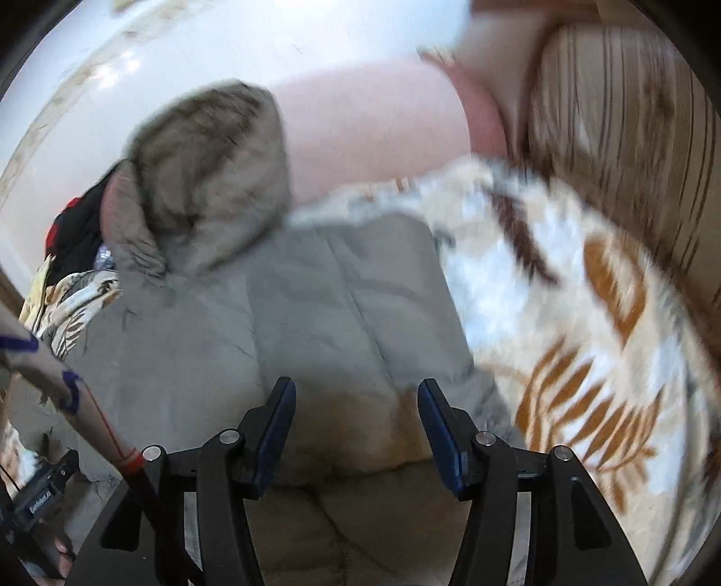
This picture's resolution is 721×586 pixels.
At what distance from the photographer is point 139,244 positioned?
10.56 inches

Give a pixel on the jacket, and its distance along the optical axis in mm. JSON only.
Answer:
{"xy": [280, 316], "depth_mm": 181}

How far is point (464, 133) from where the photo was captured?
0.363m

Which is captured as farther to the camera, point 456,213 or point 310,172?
point 310,172

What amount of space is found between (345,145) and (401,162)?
0.304 ft

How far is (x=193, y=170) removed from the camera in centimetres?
29.4

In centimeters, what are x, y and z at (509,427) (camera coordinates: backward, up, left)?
(-13.6, -6.8, -9.1)

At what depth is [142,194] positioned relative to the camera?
26.6 cm

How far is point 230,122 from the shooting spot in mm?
275

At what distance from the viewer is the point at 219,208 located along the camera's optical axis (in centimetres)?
26.7

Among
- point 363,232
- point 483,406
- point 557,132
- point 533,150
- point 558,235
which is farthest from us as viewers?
point 533,150

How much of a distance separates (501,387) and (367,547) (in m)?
0.129

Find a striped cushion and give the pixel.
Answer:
(631, 149)

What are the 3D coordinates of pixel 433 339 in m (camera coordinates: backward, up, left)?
(-0.154, -0.016, -0.044)

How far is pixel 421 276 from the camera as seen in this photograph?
0.178 m

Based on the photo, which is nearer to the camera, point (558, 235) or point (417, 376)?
point (417, 376)

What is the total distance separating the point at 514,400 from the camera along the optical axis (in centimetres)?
15.7

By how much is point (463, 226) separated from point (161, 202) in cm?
39.1

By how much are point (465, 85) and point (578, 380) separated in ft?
1.572
